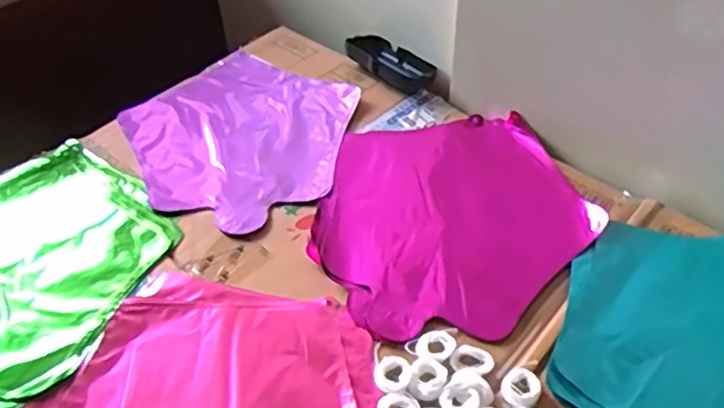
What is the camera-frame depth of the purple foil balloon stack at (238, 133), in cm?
65.0
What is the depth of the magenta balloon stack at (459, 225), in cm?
57.2
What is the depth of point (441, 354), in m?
0.472
